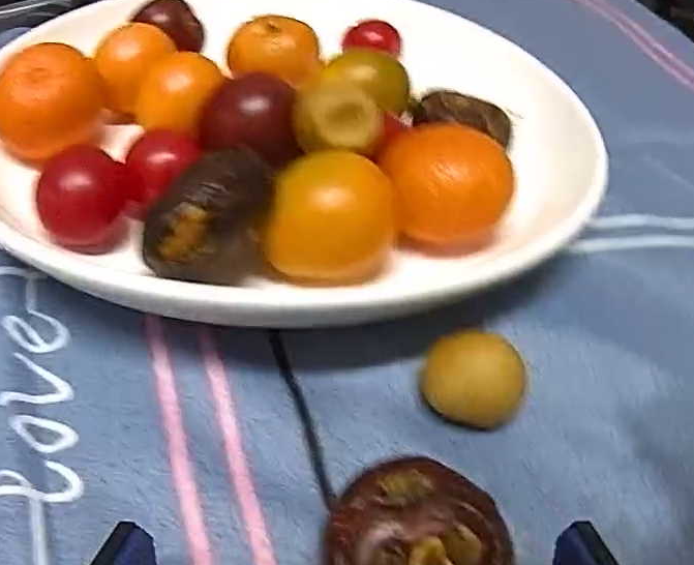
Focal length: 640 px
**Depth estimate for the surface at (100, 529), please. A rough figure will do. Say it as you would aloud.**
Thirteen centimetres

**what depth is the surface at (567, 404) at
A rough figure will do. Say it as you would aloud.**
Eighteen centimetres

**I want to know how far the surface at (683, 64) is from the camera. A rough figure will do. Say it as you would aloud.**
Thirty-nine centimetres

